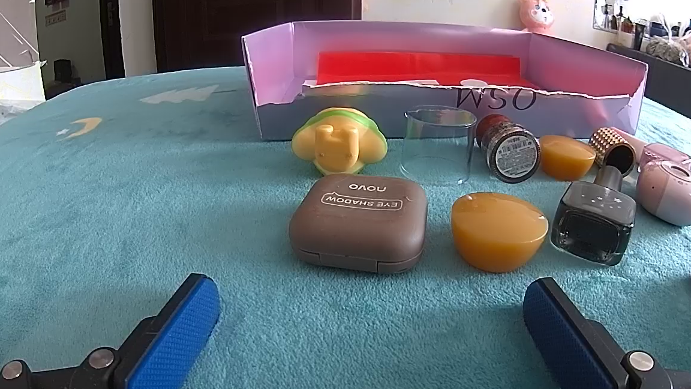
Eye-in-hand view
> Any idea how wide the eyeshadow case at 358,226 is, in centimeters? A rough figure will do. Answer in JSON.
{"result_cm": 5}
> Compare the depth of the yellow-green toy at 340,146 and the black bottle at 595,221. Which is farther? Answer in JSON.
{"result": "yellow-green toy"}
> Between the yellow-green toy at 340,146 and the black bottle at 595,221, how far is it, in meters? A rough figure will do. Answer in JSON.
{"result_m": 0.11}
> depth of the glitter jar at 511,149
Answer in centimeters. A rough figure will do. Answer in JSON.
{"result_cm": 18}
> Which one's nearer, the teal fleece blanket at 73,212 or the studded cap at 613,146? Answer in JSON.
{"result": "teal fleece blanket"}
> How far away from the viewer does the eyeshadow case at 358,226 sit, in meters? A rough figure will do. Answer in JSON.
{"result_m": 0.12}
